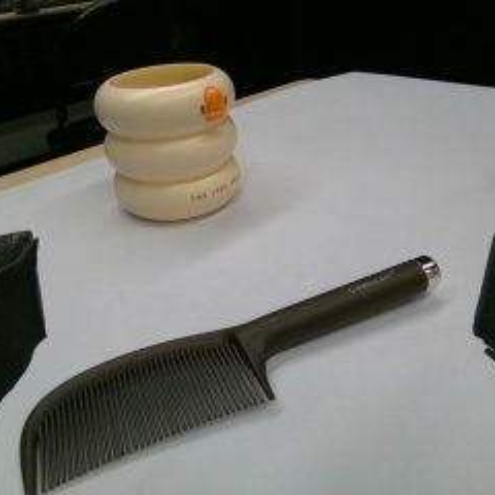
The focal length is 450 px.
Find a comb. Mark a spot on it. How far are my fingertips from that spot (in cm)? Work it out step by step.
Where the fingertips would meet: pixel (267, 255), depth ≈ 11.2 cm
Comb: pixel (174, 386), depth ≈ 20.1 cm
Forward = object depth - fingertip depth = 20.1 - 11.2 = 8.9 cm
Right of the fingertips ≈ -3.4 cm
Down from the fingertips ≈ 6.0 cm
Straight-line distance = √(forward² + right² + down²) = √(8.9² + (-3.4)² + 6.0²) = 11.3 cm
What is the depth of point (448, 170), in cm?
38.2
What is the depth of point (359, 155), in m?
0.424
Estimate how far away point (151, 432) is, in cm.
18.6
